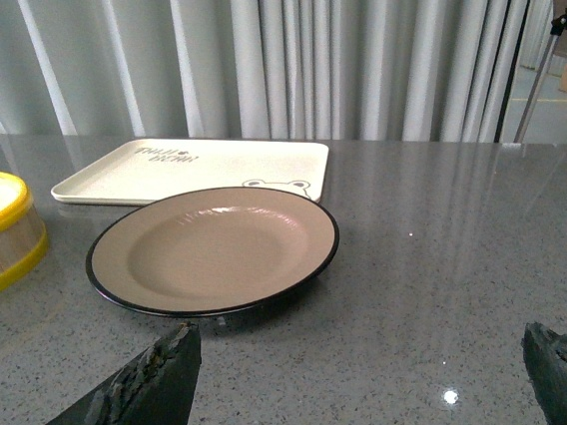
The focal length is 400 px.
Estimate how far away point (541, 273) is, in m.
0.402
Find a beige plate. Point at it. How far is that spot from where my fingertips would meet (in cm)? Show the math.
Where the fingertips would meet: at (351, 333), depth ≈ 10.0 cm
Beige plate: at (221, 249), depth ≈ 40.1 cm
Ahead = object depth - fingertip depth = 40.1 - 10.0 = 30.1 cm
Right of the fingertips ≈ -10.8 cm
Down from the fingertips ≈ -1.7 cm
Total distance = √(ahead² + right² + down²) = √(30.1² + (-10.8)² + (-1.7)²) = 32.0 cm
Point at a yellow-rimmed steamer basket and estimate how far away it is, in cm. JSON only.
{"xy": [23, 231], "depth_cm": 39.4}
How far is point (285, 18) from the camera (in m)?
0.696
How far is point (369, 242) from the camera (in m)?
0.458
